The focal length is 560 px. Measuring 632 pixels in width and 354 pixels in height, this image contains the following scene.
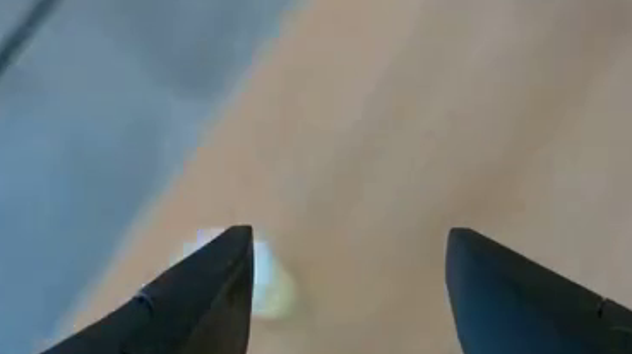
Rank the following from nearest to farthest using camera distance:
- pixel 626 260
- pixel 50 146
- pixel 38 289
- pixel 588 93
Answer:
pixel 626 260
pixel 588 93
pixel 38 289
pixel 50 146

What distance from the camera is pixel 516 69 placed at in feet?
0.775

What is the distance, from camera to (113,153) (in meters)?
1.332

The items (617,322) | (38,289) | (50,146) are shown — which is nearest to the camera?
(617,322)

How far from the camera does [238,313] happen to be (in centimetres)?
9.0

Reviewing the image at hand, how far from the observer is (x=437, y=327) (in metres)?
0.211

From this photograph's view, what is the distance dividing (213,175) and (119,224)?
1101mm

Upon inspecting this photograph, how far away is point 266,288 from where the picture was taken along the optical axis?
0.225 m

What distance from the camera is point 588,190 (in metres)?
0.215

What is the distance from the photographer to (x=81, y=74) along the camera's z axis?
1.435m

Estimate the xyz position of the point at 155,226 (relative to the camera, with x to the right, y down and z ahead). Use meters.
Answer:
(-0.073, 0.022, 0.250)

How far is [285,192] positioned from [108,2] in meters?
1.456

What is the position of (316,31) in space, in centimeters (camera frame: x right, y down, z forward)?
(0.0, -7.0, 26.4)

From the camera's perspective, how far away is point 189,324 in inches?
2.64

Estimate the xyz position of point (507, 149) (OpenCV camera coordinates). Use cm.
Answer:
(7.8, -1.1, 22.6)

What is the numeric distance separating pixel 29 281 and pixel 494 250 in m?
1.382

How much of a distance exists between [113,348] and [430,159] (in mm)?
187

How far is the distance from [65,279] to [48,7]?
79.4cm

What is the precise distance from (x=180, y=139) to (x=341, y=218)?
1.125 m

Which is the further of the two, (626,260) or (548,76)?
(548,76)

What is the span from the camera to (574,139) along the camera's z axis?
8.74 inches

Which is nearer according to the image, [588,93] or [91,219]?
[588,93]
